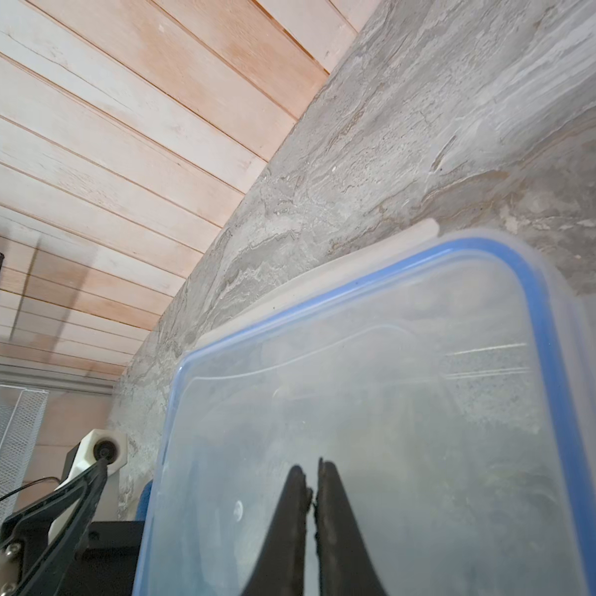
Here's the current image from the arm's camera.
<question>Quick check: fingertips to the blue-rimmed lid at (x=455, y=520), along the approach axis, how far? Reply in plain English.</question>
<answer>The blue-rimmed lid at (x=455, y=520): 3.3 centimetres.</answer>
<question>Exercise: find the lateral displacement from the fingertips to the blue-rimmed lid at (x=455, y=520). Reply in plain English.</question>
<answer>For the blue-rimmed lid at (x=455, y=520): 6.5 centimetres to the right.</answer>
